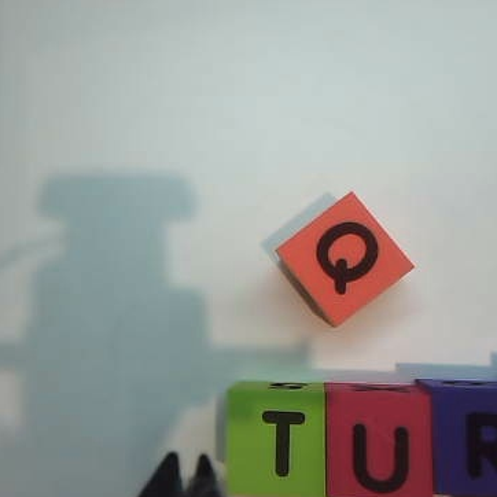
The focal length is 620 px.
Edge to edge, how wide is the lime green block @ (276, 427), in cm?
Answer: Close to 4.7 centimetres.
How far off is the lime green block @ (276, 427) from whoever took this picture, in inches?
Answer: About 12.1 inches.
